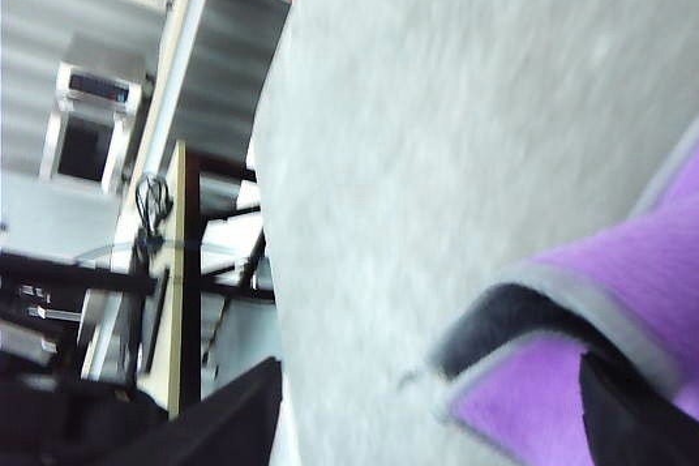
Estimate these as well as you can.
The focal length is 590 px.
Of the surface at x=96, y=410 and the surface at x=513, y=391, the surface at x=96, y=410 is higher.
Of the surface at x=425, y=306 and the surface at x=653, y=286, the surface at x=653, y=286 is higher.
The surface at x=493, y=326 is 61 mm above the tabletop.
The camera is 139 mm above the tabletop.
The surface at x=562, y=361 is 46 mm above the tabletop.
